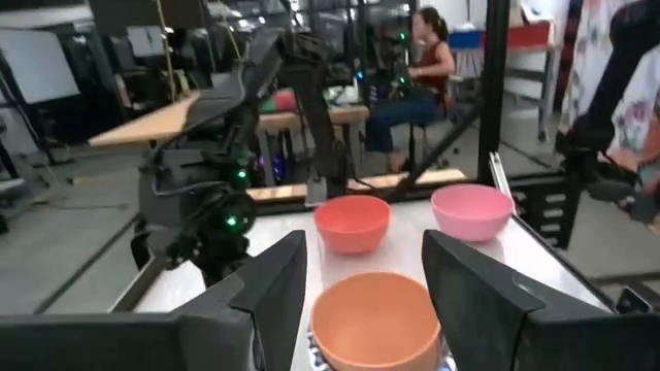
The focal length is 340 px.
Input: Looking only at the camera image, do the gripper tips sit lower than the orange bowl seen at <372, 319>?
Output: no
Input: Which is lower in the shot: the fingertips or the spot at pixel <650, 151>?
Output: the fingertips
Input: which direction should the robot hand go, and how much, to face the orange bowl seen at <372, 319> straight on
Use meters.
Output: right by 0.042 meters, down by 0.261 meters
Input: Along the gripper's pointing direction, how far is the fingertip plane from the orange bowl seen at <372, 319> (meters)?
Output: 0.261 meters
